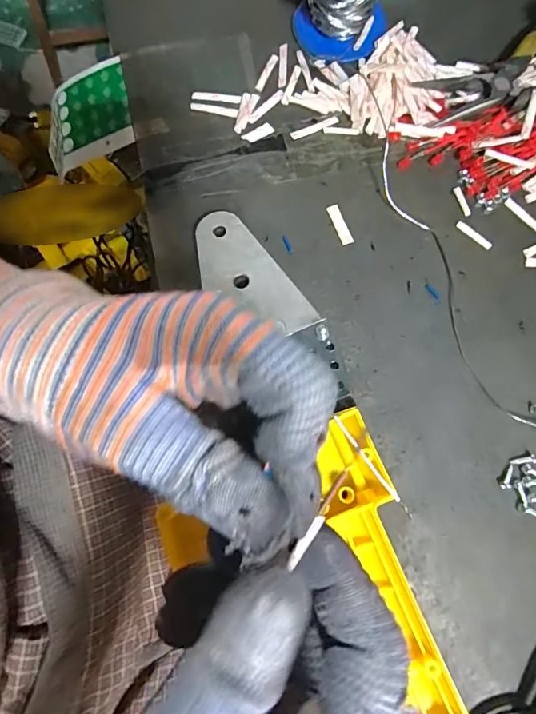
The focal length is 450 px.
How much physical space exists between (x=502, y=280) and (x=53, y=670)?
0.354m

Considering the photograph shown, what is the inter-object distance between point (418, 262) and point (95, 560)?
11.14 inches

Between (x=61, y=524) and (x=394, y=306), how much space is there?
0.821 feet

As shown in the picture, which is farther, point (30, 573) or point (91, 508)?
point (91, 508)

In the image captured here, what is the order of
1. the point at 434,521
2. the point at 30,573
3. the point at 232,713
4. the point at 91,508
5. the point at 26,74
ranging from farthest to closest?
1. the point at 26,74
2. the point at 91,508
3. the point at 30,573
4. the point at 434,521
5. the point at 232,713

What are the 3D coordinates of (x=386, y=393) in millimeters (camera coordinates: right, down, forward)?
(71, 21, 268)

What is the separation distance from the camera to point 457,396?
0.266 meters

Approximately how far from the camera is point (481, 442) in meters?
0.261

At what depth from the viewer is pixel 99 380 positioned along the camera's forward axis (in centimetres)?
13.2

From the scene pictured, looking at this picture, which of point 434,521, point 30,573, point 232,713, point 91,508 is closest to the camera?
point 232,713

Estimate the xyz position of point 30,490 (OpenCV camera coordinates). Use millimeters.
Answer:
(-149, 83, 292)

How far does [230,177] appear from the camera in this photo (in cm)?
28.5

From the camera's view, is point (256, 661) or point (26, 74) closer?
point (256, 661)

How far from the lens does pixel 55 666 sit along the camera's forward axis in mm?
275

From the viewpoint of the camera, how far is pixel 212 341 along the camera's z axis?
5.22 inches

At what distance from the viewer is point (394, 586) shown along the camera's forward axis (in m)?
0.229

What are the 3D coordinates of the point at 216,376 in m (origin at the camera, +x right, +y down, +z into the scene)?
(-0.015, 0.005, 0.136)

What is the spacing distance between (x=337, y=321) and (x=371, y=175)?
0.339 feet

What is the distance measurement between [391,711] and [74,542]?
0.233 metres

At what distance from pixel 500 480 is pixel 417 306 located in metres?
0.110

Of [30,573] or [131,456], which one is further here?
[30,573]

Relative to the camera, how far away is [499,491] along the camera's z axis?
0.258 meters

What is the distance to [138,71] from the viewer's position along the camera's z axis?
29.9cm
